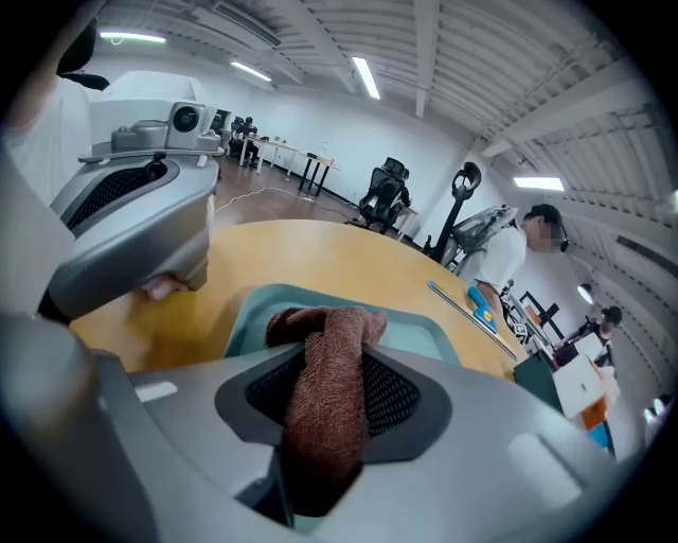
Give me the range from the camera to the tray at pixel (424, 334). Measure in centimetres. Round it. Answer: 19 cm
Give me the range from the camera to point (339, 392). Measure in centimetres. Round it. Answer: 6 cm
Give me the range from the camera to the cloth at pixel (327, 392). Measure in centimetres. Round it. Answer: 6 cm
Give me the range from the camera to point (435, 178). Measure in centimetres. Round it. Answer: 293 cm
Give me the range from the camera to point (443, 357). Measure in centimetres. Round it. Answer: 17 cm
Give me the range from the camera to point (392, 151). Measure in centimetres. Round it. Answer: 302 cm
